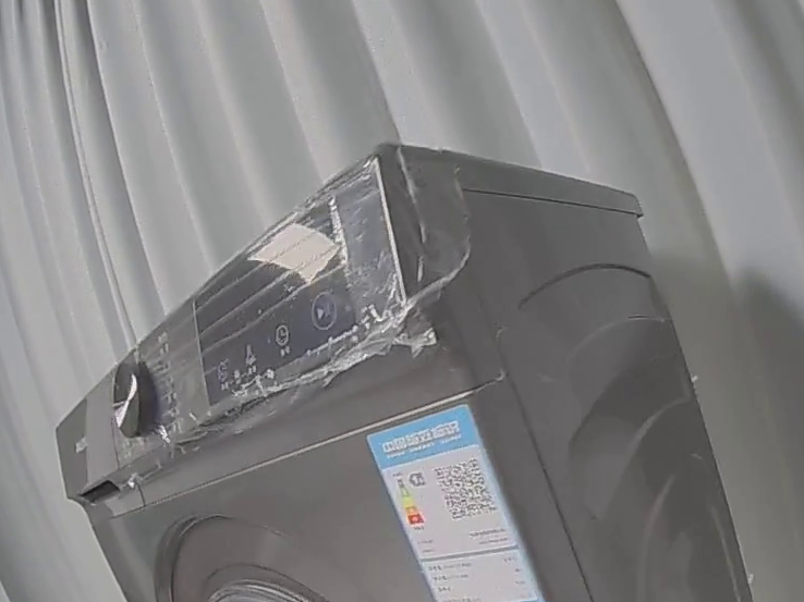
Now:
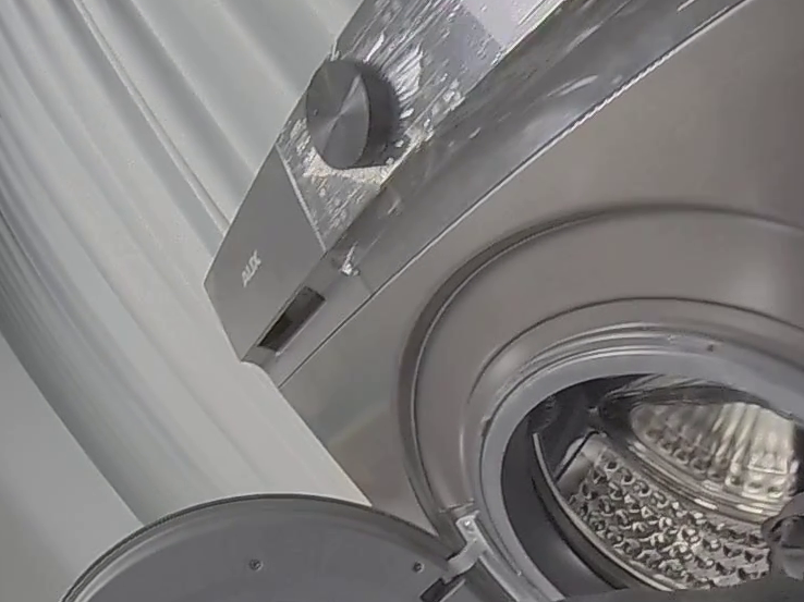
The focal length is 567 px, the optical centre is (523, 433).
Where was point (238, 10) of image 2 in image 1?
[182, 148]
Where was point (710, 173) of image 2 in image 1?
[305, 529]
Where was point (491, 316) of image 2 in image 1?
[213, 549]
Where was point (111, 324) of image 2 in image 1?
[9, 360]
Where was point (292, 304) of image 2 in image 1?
[100, 485]
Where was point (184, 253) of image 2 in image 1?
[87, 329]
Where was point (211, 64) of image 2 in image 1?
[150, 183]
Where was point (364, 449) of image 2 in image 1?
[137, 596]
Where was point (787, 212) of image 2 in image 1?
[343, 566]
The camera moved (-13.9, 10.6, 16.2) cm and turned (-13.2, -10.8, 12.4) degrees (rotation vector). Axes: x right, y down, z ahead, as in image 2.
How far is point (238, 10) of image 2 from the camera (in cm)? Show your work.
In image 1: (182, 148)
Lens distortion: too large to triangulate
Depth by eye ≈ 84.2 cm
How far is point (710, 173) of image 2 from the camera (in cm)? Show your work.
In image 1: (305, 529)
Lens distortion: too large to triangulate
Depth by eye ≈ 21.1 cm
